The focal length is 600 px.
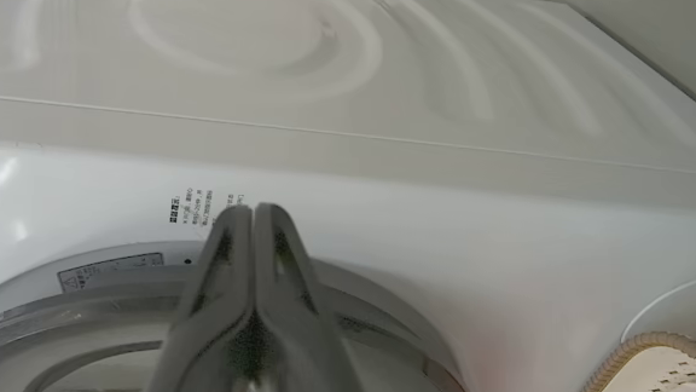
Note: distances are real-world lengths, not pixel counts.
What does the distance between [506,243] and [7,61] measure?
390mm

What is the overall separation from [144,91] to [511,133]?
283mm

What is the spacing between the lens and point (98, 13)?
0.496m

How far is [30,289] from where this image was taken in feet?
1.265

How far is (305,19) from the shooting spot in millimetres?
585

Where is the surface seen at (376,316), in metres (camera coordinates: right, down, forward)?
(0.017, 0.081, 0.425)

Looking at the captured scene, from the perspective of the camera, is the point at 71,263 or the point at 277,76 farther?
the point at 277,76

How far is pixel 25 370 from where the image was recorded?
0.429 metres

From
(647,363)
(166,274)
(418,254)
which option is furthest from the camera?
(647,363)

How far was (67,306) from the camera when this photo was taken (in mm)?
374

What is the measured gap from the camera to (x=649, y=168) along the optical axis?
48.9 centimetres

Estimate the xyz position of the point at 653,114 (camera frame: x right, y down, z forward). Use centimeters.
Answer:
(26.5, -7.4, 57.2)

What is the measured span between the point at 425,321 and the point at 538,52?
1.055 feet

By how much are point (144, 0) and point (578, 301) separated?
0.458 meters

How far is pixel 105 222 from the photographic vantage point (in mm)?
385

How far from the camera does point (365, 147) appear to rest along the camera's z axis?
0.425m

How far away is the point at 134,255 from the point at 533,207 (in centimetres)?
27.5

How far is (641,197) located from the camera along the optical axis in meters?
0.455

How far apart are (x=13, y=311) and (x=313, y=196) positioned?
217 millimetres

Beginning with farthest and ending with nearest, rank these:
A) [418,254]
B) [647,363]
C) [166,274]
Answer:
1. [647,363]
2. [418,254]
3. [166,274]

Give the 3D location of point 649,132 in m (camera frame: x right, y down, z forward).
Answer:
(0.247, -0.055, 0.540)

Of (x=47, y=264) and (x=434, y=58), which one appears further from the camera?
(x=434, y=58)

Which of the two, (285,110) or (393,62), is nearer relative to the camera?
(285,110)
